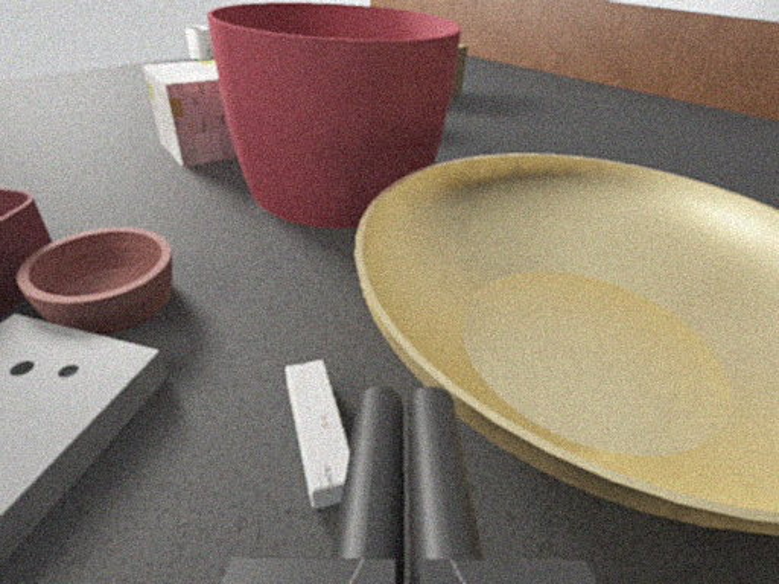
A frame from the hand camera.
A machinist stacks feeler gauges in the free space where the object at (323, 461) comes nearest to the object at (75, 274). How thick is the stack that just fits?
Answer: 91 millimetres
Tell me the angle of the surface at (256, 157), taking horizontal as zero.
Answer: 82 degrees
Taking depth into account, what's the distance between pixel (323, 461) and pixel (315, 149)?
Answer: 204 millimetres
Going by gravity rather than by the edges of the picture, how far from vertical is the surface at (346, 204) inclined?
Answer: 11 degrees
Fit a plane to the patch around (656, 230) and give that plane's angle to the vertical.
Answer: 46 degrees
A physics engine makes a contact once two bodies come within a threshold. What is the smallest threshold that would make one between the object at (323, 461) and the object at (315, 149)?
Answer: 147 millimetres
